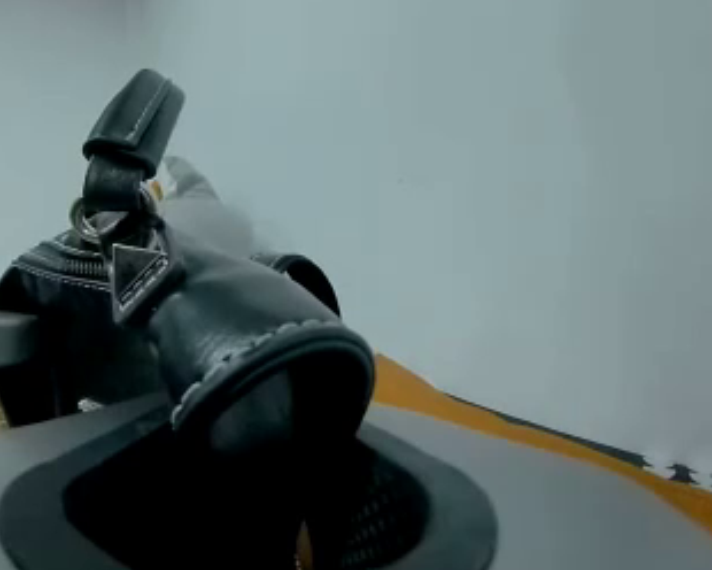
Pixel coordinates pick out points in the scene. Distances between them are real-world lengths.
The estimated distance from the spot at pixel <534, 83> to the spot at pixel <12, 175> is 199.5 cm.
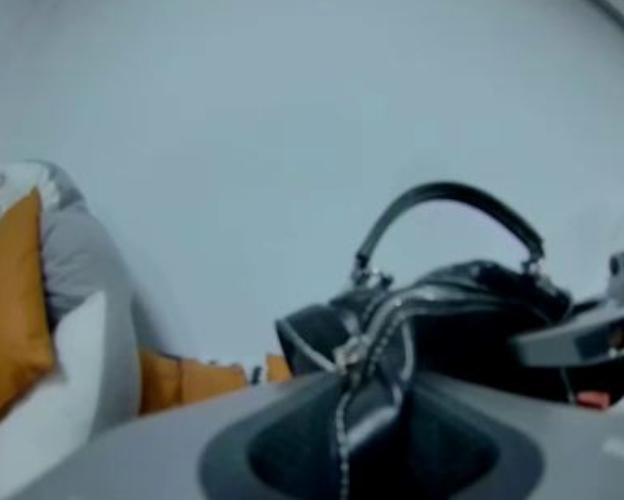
The estimated distance from the spot at pixel <200, 172> to the spot at pixel <543, 64> is 126.5 cm.
